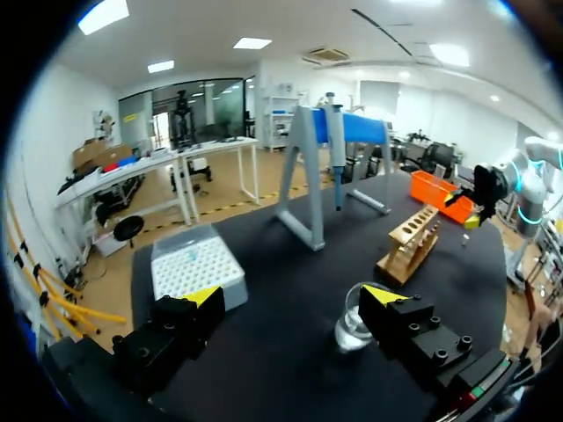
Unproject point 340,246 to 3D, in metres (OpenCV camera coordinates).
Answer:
(0.107, 0.057, 0.389)

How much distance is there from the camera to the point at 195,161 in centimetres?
271.1

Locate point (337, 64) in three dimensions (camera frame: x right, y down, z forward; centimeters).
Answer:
(119.1, -399.8, 344.2)

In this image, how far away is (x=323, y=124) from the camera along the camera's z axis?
1.030 ft

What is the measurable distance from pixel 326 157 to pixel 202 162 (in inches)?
104.71

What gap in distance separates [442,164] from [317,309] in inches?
138.08

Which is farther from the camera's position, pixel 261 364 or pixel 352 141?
pixel 352 141

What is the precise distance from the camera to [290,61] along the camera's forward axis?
3697 millimetres

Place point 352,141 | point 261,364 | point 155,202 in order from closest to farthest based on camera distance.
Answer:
point 261,364 < point 352,141 < point 155,202

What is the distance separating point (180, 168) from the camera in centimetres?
272.4

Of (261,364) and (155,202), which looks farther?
(155,202)

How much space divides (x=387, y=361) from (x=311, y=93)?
230.27 inches

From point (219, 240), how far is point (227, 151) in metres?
4.934

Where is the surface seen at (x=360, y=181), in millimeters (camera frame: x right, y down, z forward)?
(286, -160, 724)

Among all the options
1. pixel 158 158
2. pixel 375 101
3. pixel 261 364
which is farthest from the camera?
pixel 375 101

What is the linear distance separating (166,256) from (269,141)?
4618 mm

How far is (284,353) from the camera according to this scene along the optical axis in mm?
200

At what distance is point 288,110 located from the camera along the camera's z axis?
437.0 centimetres

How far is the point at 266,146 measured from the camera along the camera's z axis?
471.8 centimetres

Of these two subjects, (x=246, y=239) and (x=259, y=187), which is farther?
(x=259, y=187)

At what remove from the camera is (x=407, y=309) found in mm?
62

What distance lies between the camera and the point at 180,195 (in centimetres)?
156.1

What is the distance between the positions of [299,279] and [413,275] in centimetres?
23.4
